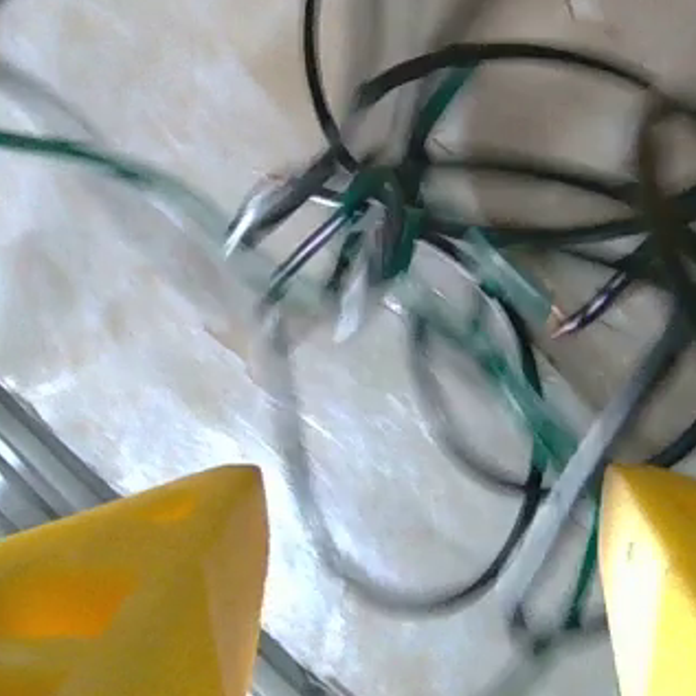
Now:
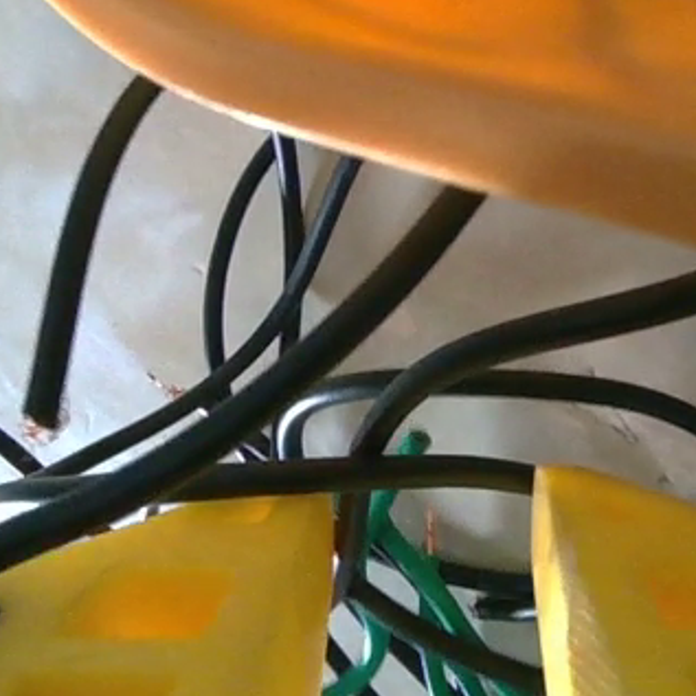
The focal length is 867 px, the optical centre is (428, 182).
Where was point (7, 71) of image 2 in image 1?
out of view
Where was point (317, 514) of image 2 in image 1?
on the gripper
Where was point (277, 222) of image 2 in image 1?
out of view
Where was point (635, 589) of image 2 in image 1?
on the gripper
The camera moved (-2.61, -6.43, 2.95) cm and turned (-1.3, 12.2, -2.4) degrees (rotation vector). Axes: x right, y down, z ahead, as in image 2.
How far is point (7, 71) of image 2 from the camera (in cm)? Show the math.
Match in image 1: out of view, so can't triangulate
Depth: about 16.8 cm
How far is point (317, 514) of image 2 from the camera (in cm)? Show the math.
Match in image 1: it moves with the camera, so can't triangulate
Depth: about 8.0 cm
